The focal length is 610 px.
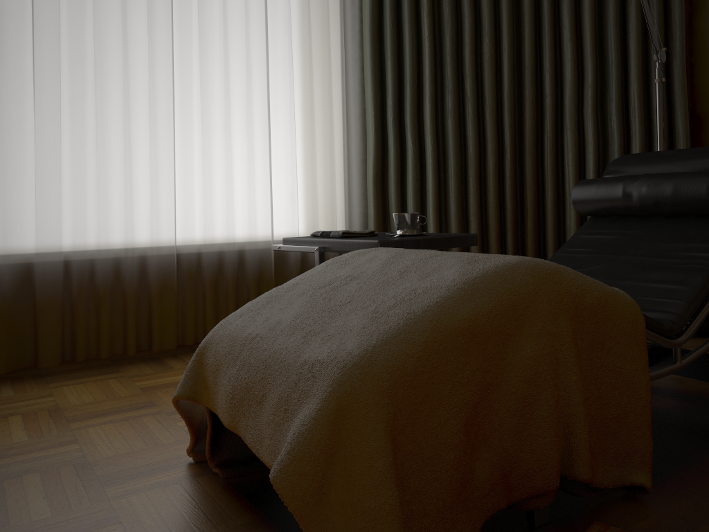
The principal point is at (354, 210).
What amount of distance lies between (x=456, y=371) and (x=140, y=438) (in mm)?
1052

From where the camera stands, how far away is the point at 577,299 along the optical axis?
1.24m

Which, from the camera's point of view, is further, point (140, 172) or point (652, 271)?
point (140, 172)

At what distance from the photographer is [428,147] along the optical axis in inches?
119

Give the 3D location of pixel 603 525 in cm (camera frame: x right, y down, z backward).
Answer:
(42, 53, -102)

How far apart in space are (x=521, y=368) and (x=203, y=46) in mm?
2128

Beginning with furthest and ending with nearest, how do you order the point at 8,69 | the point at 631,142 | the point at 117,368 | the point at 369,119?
the point at 369,119 → the point at 631,142 → the point at 117,368 → the point at 8,69

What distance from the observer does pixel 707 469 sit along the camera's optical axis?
140cm

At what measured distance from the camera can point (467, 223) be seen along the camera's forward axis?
3.05 metres

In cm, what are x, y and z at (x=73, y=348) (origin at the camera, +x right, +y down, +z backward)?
(-113, 55, -245)

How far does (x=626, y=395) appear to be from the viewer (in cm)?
129

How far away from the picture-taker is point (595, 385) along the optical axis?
1266mm

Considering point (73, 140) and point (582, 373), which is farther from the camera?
point (73, 140)

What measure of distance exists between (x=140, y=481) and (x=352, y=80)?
2.23 metres

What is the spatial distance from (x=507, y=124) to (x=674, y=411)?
1564 mm

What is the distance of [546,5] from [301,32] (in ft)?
3.92

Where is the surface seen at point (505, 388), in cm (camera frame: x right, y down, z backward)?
(28, 33, -112)

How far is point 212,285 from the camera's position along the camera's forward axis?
2726 mm

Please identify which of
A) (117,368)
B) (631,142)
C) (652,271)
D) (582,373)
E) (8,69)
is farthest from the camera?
(631,142)

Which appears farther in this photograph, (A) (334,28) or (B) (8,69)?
(A) (334,28)

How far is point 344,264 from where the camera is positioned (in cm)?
150

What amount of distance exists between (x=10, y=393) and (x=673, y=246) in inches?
88.5

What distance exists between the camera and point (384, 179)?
3.16 m
